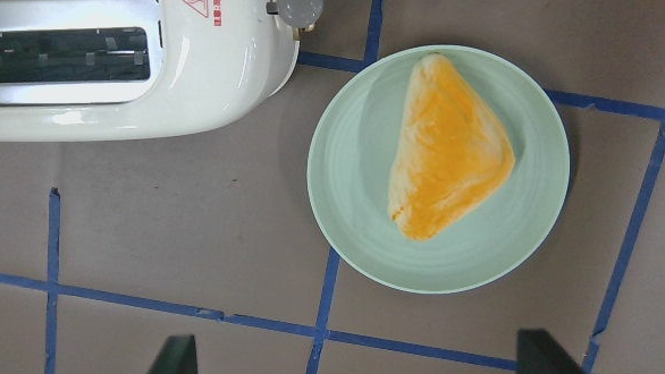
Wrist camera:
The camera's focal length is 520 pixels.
(1) how much further forward from the gripper tips to the toaster
Solution: Approximately 4.3 in
(2) Could you tell me the side and height adjustment to line the gripper up with the toaster?
Solution: Left 3.1 in / up 3.9 in
(3) In the left-right direction, how far is the green plate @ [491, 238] from the fingers?
Solution: Right 5.2 in
(4) How much distance separates the camera from the green plate?
Solution: Approximately 16.9 in
